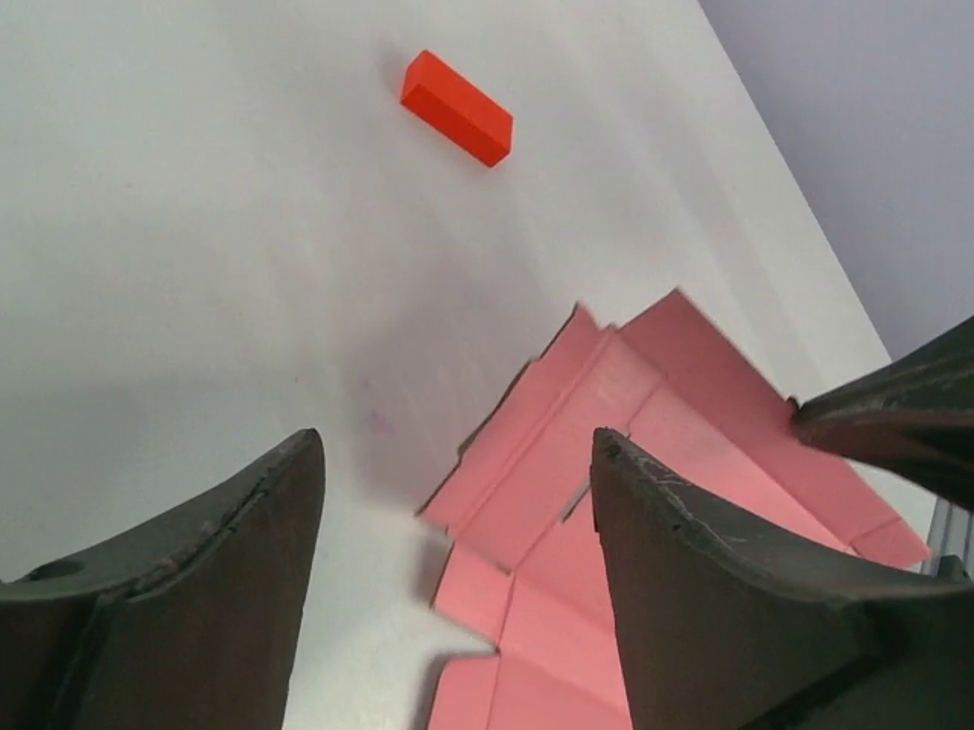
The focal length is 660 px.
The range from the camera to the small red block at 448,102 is 10.5 inches.
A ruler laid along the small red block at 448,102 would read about 2.1 inches.
